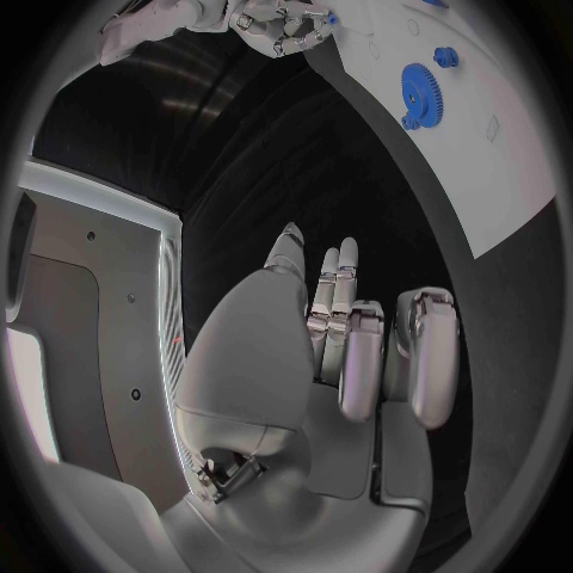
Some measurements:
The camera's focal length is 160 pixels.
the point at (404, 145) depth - 0.195 m
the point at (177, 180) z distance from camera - 1.056 m
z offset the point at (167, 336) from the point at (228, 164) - 0.181 m
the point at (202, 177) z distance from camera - 1.130 m
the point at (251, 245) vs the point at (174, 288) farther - The point at (174, 288)
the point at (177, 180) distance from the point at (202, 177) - 0.225 m
